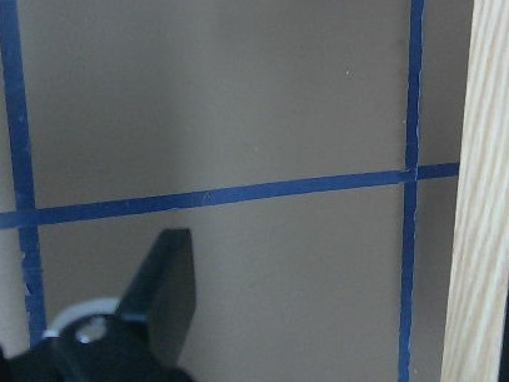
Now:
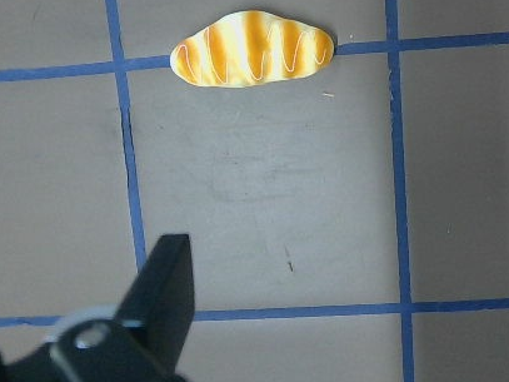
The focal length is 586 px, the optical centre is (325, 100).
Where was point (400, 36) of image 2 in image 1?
[39, 205]
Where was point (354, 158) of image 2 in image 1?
out of view
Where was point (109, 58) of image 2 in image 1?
out of view
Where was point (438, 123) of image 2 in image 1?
hidden
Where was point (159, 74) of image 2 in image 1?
out of view
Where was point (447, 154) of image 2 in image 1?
hidden
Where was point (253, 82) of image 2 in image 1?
out of view
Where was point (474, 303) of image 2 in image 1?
out of view
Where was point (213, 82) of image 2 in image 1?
out of view
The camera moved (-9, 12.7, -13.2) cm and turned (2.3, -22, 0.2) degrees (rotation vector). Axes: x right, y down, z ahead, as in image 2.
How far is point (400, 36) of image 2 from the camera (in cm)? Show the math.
Match in image 1: (39, 205)
Lens distortion: small
Without the rotation = (39, 205) rotated by (-2.3, 22, -0.2) degrees = (283, 219)
Shift in y = 219 - 36 = 183 px
Pixels from centre = 219 - 100 = 119 px
Depth = (focal length × move down - pixels from centre × move ahead) / shift = (586 × 12.7 - 119 × (-13.2)) / 183 = (7442.2 - (-1570.8)) / 183 = 9013 / 183 = 49.3 cm
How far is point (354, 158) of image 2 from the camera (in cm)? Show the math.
Match in image 1: out of view, so can't triangulate
Depth by eye ≈ 51.3 cm
